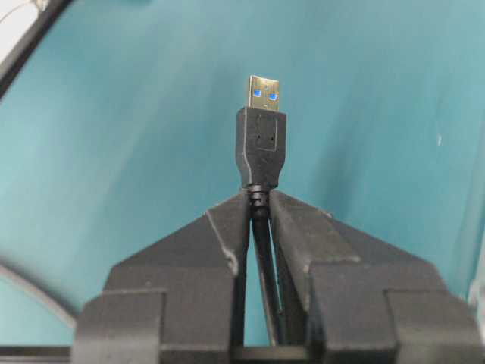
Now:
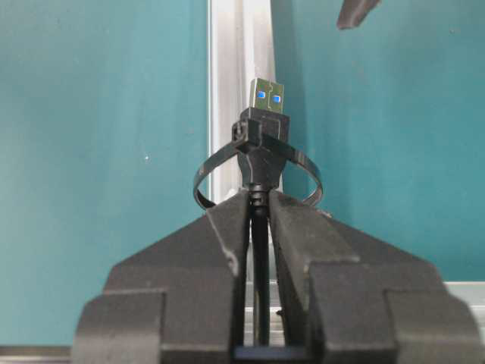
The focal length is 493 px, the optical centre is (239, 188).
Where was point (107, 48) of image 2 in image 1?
[426, 15]
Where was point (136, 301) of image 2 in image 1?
on the gripper
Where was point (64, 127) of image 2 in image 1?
[374, 79]
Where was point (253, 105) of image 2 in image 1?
moved
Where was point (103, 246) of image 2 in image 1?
[392, 201]
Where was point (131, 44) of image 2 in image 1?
[449, 17]
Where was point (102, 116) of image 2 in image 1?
[411, 79]
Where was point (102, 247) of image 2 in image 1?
[391, 202]
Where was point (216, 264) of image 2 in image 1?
on the gripper
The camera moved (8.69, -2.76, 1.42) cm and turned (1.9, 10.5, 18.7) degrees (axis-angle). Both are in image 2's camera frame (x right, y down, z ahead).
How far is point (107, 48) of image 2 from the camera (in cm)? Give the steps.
In image 1: (426, 15)
Lens distortion: small
Corrected for the turn = (426, 15) rotated by (-1.9, -10.5, -18.7) degrees = (270, 6)
Parallax in x = 270 − 107 = 163 px
Pixels from centre = 270 − 239 = 31 px
Depth = (focal length × move right − pixels from centre × move ahead) ÷ parallax = (493 × 8.69 − 31 × 1.42) ÷ 163 = (4284.17 − 44.02) ÷ 163 = 4240.15 ÷ 163 = 26.0 cm
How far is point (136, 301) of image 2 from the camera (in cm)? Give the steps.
In image 1: it moves with the camera, so can't triangulate
Depth ≈ 7.2 cm
